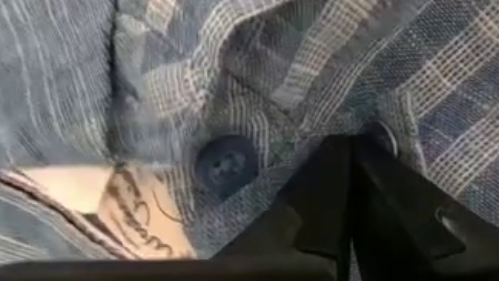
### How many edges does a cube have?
Twelve edges

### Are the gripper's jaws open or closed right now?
Closed, or nearly so

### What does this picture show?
It is a close-up of black gripper jaws touching a blue-grey plaid cloth with dark buttons.

### Width of the button at (x=226, y=163) please. Reply in plain English.
Approximately 1.4 centimeters.

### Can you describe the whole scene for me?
Blue-grey fabric with pale plaid stripes fills most of the view, bunched up in folds, with a dark four-hole button near the middle. Black gripper jaws reach in from the lower right, next to another round button-like piece. At the lower left, a pale patch with dark curly markings shows beside the cloth.

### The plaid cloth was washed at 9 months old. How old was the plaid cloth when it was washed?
It was 9 months old.

